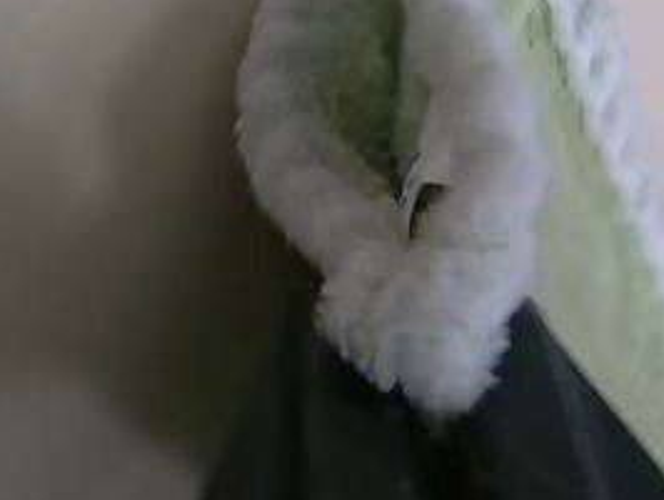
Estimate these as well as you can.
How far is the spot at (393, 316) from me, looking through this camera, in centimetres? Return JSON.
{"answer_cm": 6.8}
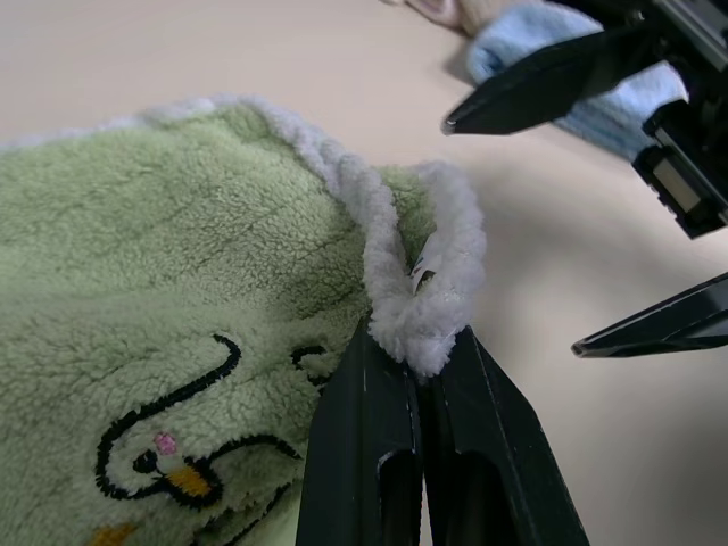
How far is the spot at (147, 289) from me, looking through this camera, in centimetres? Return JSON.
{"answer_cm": 10.3}
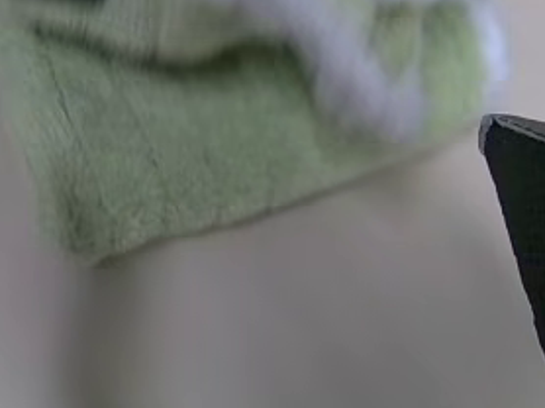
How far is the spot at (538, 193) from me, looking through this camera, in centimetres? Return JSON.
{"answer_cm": 9.7}
